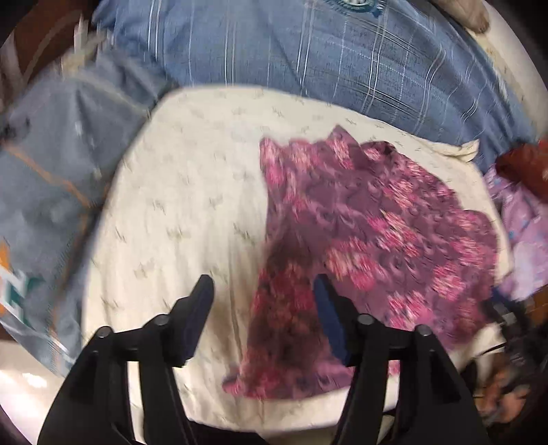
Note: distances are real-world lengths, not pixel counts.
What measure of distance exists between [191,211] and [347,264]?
6.78 inches

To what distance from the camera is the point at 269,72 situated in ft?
1.070

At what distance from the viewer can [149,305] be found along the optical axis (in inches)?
6.55

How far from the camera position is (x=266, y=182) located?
0.231 meters

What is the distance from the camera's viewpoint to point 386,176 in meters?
0.278

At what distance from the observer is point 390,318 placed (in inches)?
6.63

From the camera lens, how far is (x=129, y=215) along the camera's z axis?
20.9cm

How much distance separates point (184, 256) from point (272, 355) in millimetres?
123

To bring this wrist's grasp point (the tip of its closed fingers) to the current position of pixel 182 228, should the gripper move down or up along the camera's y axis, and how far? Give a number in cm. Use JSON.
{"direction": "up", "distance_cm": 3.2}

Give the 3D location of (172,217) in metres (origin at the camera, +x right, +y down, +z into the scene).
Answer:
(-0.101, -0.008, 0.213)

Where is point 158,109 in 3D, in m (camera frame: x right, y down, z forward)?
(-0.198, -0.215, 0.311)

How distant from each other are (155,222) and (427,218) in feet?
1.137

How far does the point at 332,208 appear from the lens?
225 mm

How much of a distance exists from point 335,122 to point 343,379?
0.395 meters

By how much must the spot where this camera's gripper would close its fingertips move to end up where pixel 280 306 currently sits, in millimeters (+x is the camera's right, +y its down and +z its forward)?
(13, 35, 43)

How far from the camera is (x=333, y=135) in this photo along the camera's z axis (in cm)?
28.1

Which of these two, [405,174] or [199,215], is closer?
[199,215]

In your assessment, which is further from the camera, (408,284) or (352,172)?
(352,172)

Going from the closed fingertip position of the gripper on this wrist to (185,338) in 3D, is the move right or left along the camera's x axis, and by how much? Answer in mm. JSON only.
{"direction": "left", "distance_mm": 30}

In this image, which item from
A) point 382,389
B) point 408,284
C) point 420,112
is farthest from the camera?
point 420,112

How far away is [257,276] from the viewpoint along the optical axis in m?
0.196

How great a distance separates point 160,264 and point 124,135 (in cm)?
21.9

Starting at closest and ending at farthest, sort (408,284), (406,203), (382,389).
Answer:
(382,389)
(408,284)
(406,203)

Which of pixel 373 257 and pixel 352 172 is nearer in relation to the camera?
pixel 373 257

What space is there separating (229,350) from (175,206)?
0.160 metres

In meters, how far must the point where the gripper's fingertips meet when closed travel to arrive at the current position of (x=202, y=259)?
0.089

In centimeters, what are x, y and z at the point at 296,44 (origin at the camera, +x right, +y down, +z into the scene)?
(5.7, -33.4, 28.1)
